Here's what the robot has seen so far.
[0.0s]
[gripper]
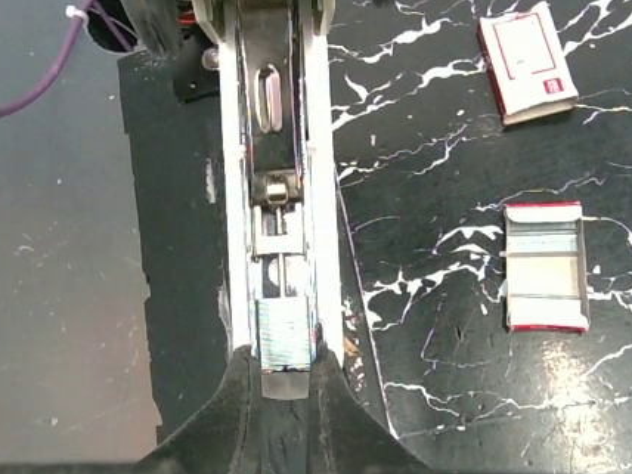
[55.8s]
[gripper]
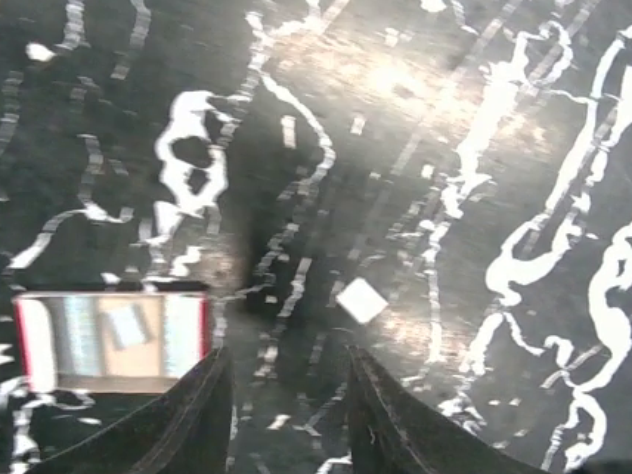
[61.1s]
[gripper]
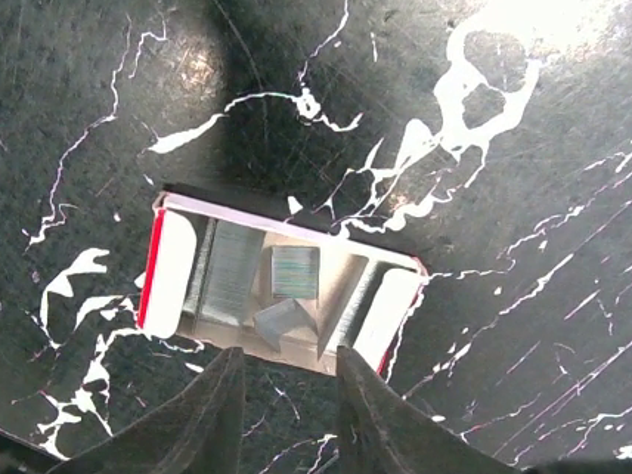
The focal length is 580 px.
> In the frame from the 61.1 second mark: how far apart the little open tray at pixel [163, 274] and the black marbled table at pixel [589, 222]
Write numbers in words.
eleven centimetres
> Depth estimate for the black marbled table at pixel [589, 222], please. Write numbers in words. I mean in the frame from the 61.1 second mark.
fifteen centimetres
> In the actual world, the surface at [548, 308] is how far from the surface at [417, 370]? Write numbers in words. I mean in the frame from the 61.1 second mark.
four centimetres
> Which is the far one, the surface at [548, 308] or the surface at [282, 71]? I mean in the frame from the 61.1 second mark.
the surface at [548, 308]
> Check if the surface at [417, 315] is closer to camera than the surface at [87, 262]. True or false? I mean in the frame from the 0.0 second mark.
true
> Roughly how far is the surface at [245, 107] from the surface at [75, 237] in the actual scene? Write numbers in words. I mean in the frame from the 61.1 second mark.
six centimetres
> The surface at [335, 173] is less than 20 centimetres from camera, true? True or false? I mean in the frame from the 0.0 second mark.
false
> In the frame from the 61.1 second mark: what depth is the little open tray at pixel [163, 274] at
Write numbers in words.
fourteen centimetres
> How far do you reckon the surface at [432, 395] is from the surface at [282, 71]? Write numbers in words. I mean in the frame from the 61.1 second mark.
eleven centimetres
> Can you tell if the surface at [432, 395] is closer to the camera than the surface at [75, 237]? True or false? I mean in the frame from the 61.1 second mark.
false
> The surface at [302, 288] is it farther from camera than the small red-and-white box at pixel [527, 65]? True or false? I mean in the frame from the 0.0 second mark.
false
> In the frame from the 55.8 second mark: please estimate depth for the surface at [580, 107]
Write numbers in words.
twenty-one centimetres
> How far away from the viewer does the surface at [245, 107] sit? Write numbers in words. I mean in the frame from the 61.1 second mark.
fourteen centimetres
